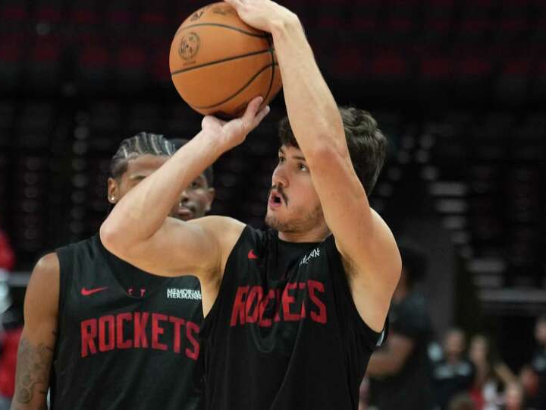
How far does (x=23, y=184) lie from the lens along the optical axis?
34.9 metres

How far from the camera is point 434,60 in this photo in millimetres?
36370

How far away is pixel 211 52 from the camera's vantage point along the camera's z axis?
5.99 metres

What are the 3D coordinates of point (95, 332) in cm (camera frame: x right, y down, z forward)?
(-53, 38, 739)

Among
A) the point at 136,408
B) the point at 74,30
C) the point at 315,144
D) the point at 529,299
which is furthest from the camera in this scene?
the point at 74,30

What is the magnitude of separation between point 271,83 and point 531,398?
61.2ft

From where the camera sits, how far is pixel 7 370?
1039 inches

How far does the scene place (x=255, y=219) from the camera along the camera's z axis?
1316 inches

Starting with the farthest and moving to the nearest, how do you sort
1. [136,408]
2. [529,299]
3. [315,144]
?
1. [529,299]
2. [136,408]
3. [315,144]

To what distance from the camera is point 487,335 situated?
3092 centimetres

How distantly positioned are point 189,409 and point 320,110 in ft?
6.11

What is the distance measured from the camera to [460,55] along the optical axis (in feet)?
120

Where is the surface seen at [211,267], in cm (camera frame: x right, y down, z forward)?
(-15, 16, 614)

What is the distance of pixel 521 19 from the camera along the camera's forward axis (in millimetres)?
37446

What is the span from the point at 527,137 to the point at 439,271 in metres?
3.31

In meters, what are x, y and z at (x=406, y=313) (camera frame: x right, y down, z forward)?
(0.76, 0.61, 14.02)

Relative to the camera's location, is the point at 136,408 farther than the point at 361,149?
Yes

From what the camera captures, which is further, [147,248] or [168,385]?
[168,385]

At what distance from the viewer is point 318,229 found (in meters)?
6.23

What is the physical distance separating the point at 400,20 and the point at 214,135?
31.4 metres

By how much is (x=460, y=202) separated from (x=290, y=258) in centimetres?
2836

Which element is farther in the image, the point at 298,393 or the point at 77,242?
the point at 77,242

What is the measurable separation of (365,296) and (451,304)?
25896mm
